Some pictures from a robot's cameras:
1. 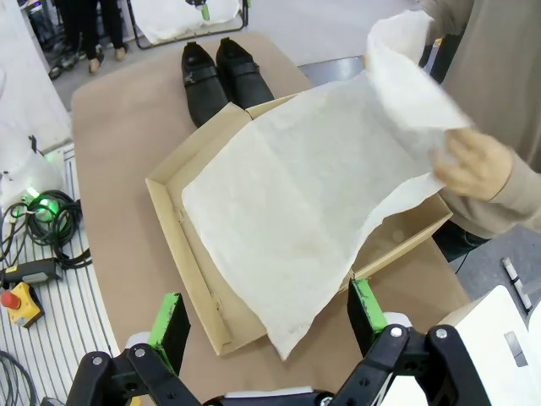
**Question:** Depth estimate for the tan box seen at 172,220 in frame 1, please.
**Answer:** 0.510m

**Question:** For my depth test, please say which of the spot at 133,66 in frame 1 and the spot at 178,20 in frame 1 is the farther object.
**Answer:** the spot at 178,20 in frame 1

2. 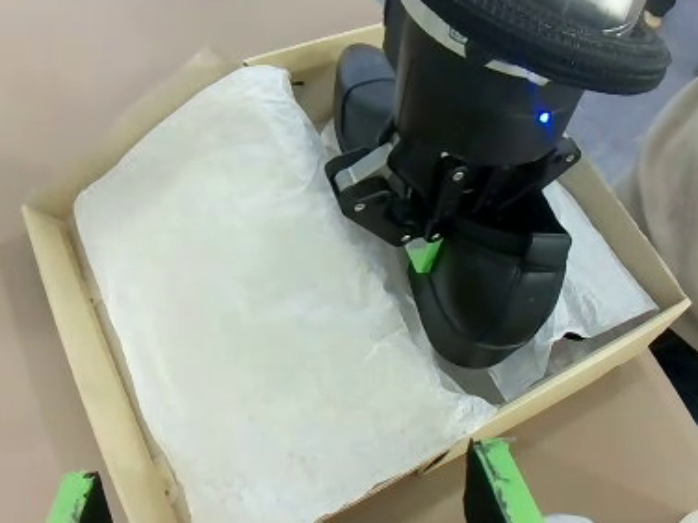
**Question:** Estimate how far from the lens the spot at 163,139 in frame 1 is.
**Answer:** 0.620m

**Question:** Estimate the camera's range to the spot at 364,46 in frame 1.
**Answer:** 2.443m

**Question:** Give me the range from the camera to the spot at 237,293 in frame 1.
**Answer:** 0.443m

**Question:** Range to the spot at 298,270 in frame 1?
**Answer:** 0.406m

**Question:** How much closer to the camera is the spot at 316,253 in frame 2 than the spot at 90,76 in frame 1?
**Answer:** 1.612m

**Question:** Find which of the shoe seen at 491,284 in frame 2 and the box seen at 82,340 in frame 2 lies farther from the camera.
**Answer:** the box

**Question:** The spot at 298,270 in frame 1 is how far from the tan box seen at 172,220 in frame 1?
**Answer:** 0.240m

